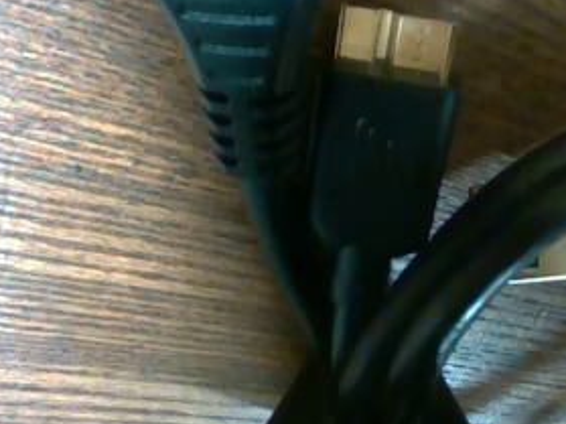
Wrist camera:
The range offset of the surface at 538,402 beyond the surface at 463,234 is 4.2 cm.
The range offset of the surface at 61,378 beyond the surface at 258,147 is 2.2 cm.
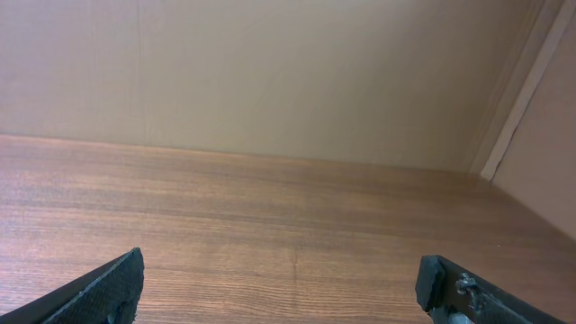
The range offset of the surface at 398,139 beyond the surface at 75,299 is 58.6 cm.
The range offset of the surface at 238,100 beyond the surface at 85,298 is 52.1 cm.
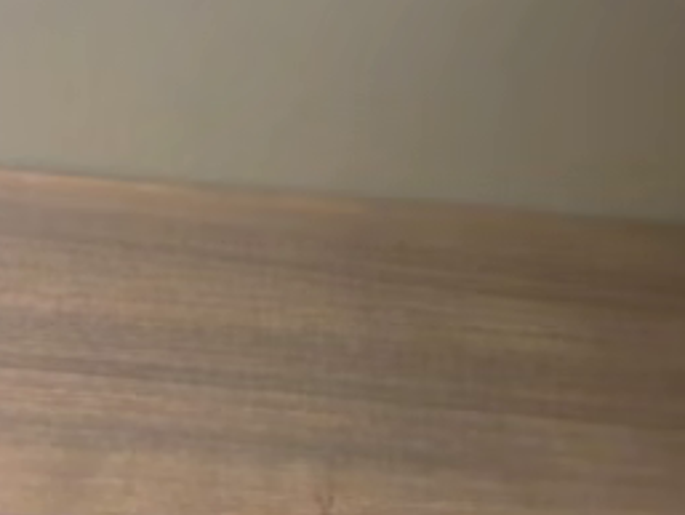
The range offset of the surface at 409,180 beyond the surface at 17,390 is 25.3 cm.
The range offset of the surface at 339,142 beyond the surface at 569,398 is 17.0 cm.
